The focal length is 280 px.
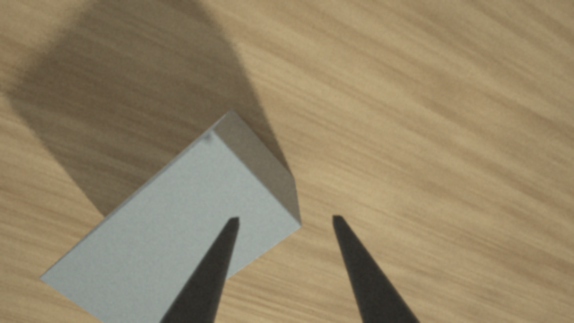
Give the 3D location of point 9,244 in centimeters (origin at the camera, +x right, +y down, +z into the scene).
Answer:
(-17.4, 5.2, 17.4)

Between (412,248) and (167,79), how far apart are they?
18.2cm

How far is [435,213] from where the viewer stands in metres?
0.177

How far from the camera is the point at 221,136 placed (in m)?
0.106

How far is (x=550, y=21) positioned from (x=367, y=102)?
0.324ft

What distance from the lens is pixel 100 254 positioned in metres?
0.119

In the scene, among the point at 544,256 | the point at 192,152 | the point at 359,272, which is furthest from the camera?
the point at 544,256

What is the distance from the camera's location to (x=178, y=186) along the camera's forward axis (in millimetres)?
110

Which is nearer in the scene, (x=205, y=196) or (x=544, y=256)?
(x=205, y=196)

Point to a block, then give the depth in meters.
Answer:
(180, 226), 0.116 meters

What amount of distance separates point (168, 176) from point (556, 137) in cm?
21.3

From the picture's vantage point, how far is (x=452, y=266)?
19.2cm

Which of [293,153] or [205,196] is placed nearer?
[205,196]

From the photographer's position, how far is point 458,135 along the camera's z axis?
0.524 ft

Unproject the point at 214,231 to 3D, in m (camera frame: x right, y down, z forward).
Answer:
(-0.031, 0.029, 0.117)

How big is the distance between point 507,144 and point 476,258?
0.082 metres

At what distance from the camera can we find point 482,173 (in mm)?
169

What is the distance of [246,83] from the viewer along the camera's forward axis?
0.479ft
